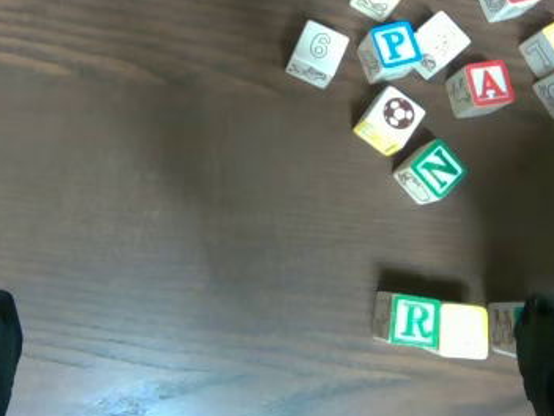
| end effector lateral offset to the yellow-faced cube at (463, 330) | 11.9 cm to the right |
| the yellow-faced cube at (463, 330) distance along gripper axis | 15.1 cm |
